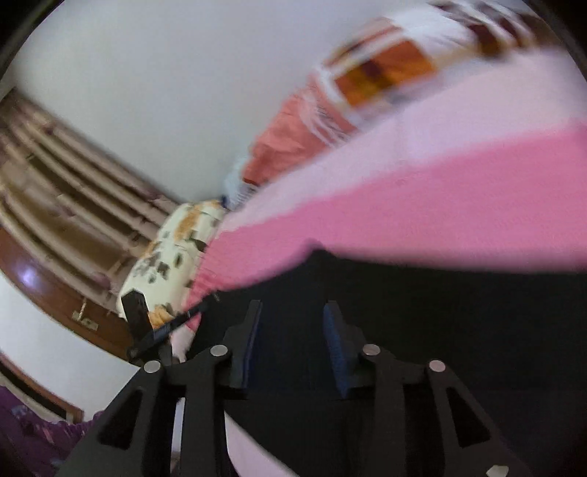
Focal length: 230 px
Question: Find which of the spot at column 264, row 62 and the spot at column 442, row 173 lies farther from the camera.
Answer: spot at column 264, row 62

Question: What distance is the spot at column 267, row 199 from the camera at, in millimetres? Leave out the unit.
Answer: 540

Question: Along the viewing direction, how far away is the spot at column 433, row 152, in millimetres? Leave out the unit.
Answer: 211

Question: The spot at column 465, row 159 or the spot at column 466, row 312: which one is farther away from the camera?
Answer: spot at column 465, row 159

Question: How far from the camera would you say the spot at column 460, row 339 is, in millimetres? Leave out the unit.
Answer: 118

